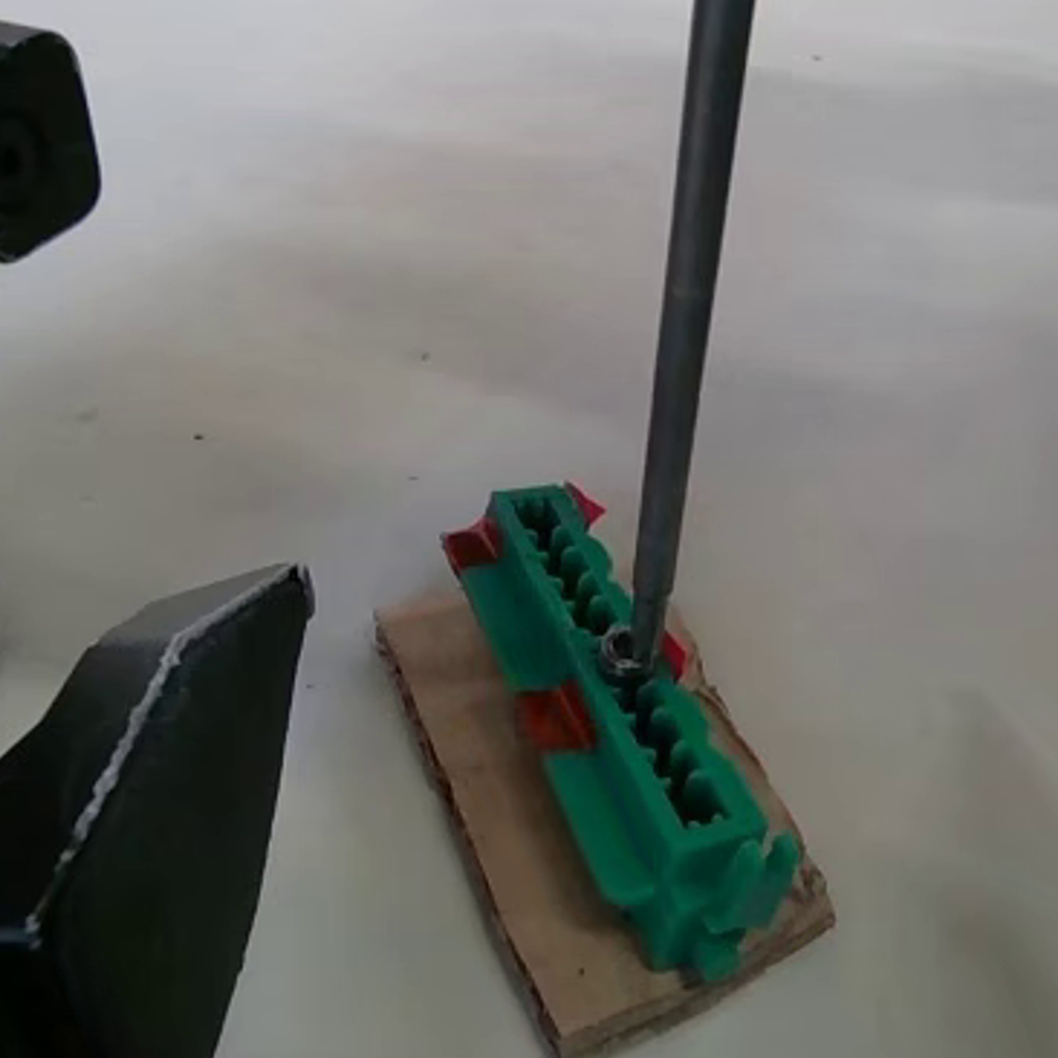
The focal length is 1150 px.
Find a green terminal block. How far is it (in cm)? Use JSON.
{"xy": [669, 825], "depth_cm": 8.8}
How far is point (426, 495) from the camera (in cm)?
13.8
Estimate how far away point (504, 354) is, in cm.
16.2
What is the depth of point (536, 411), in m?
0.152
